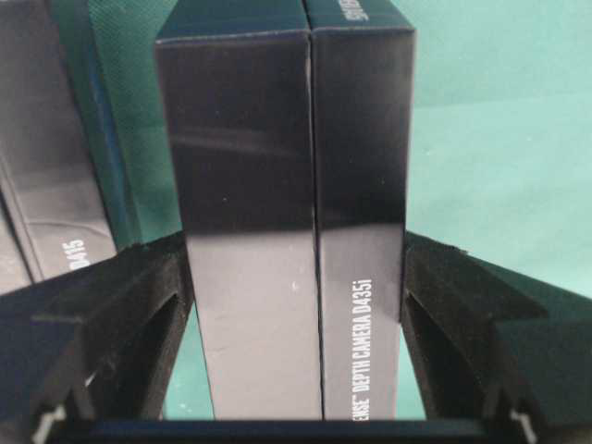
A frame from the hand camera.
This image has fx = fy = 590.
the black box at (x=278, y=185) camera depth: 13 cm
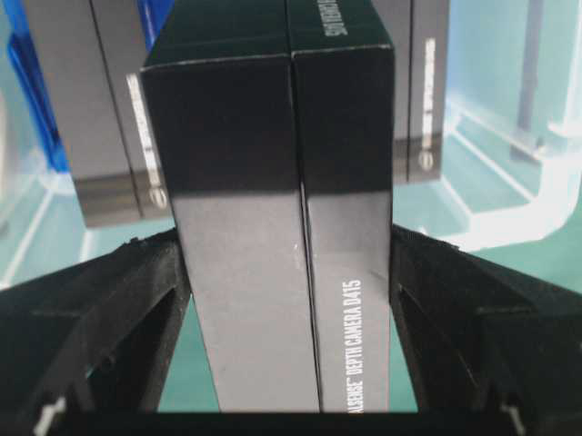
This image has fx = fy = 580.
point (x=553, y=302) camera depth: 10 cm
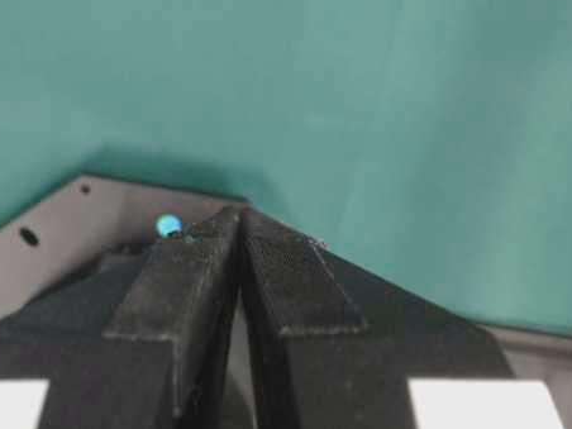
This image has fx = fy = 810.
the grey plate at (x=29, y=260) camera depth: 42 cm
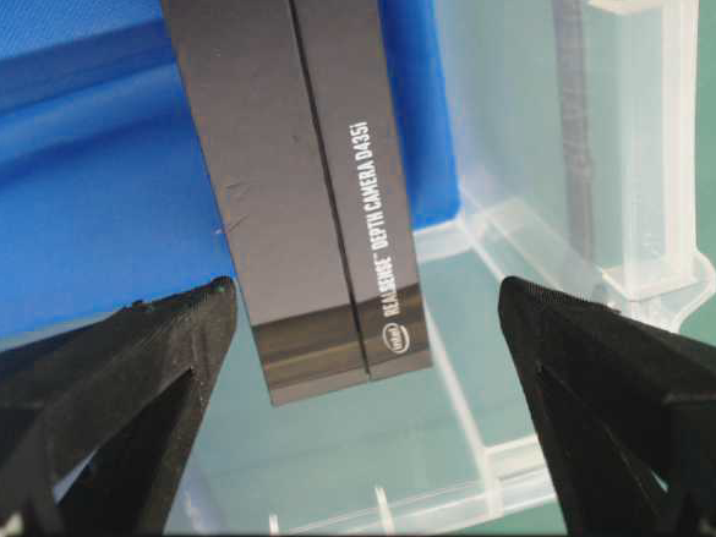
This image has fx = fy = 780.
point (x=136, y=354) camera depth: 12 cm
